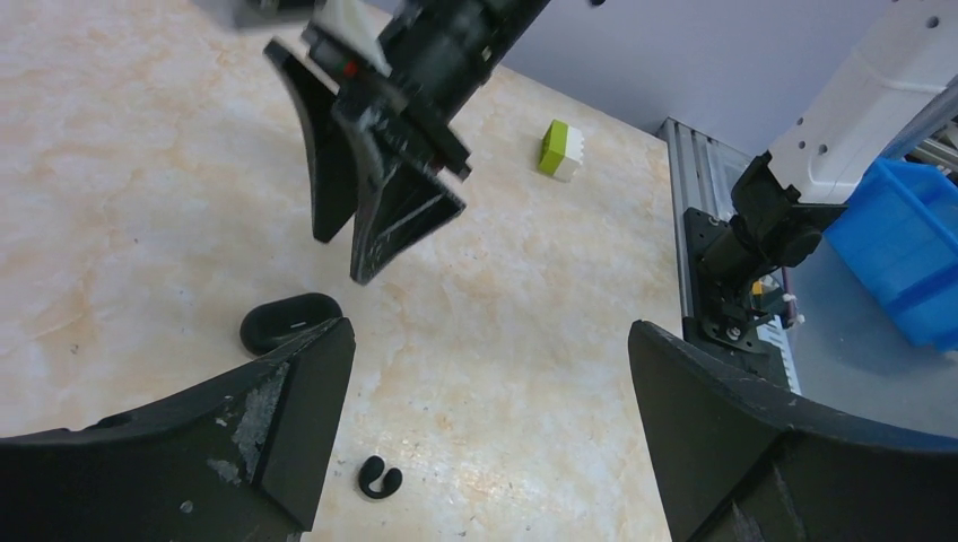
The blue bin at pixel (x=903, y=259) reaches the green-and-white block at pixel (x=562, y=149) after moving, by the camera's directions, 43.5 centimeters to the left, 12.2 centimeters up and 5.3 centimeters back.
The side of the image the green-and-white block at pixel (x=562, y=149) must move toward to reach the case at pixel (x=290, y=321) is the left.
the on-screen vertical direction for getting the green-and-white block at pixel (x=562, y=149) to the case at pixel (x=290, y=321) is down
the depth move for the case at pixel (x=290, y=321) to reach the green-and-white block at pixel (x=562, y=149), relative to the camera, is farther
